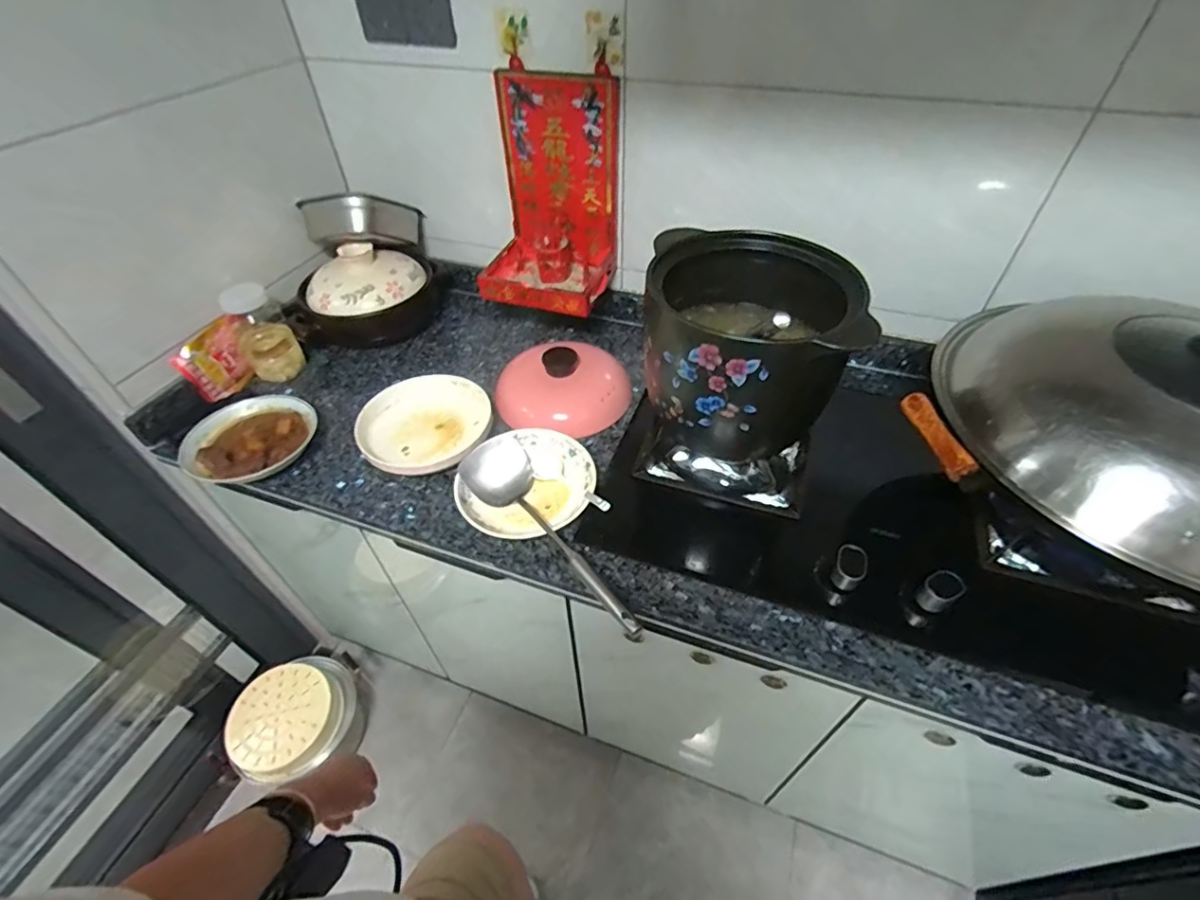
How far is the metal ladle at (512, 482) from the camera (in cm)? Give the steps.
Opposite edges: (482, 443), (636, 642)
Physical size ≈ 34.3 cm
Size in pixels = √((636 − 482)² + (642 − 443)²) = 252 px
Focal length ≈ 530 px
Distance = focal length × physical size ÷ size in pixels = 530 × 34.3 ÷ 252 = 72.1 cm
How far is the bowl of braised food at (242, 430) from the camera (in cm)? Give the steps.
Opposite edges: (177, 461), (318, 420)
Physical size ≈ 23.8 cm
Size in pixels = √((318 − 177)² + (461 − 420)²) = 147 px
Distance = focal length × physical size ÷ size in pixels = 530 × 23.8 ÷ 147 = 85.8 cm
